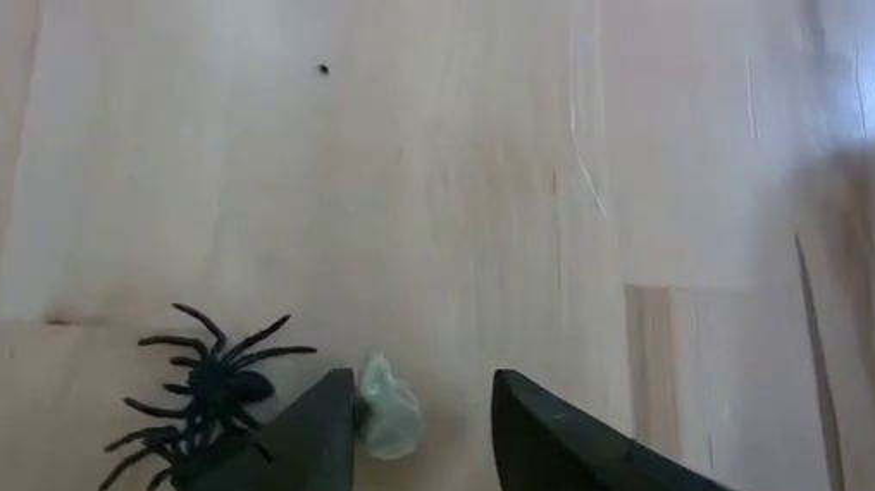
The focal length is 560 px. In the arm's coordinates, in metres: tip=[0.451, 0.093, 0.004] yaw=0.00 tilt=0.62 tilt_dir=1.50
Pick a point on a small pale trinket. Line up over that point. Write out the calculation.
Small pale trinket: pixel (390, 410)
Going straight down, the gripper lands at: (433, 402)
Offset right in the image ≈ -0.009 m
Offset up in the image ≈ -0.002 m
Image right, in the arm's axes = (cos(yaw), sin(yaw)) = (cos(0.00), sin(0.00)) = (1.000, 0.000)
Image up, in the arm's axes = (-sin(yaw), cos(yaw)) = (0.000, 1.000)
Move = offset right * image right + offset up * image up = -0.009 * (1.000, 0.000) + (-0.002) * (0.000, 1.000) = (-0.009, -0.002) m
New position = tip + move = (0.451, 0.093) + (-0.009, -0.002) = (0.442, 0.091) m
Length of the move = sqrt((-0.009)^2 + (-0.002)^2) = 0.009 m
Lined up already (within 0.02 m)? 0.009 < 0.02, so yes
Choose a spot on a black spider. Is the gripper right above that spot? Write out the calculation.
Black spider: pixel (205, 395)
Going straight down, the gripper lands at: (433, 402)
Offset right in the image ≈ -0.044 m
Offset up in the image ≈ 0.001 m
Image right, in the arm's axes = (cos(yaw), sin(yaw)) = (cos(0.00), sin(0.00)) = (1.000, 0.000)
Image up, in the arm's axes = (-sin(yaw), cos(yaw)) = (0.000, 1.000)
Move = offset right * image right + offset up * image up = -0.044 * (1.000, 0.000) + 0.001 * (0.000, 1.000) = (-0.044, 0.001) m
New position = tip + move = (0.451, 0.093) + (-0.044, 0.001) = (0.407, 0.094) m
Length of the move = sqrt((-0.044)^2 + 0.001^2) = 0.044 m
Lined up (within 0.02 m)? 0.044 >= 0.02, so no
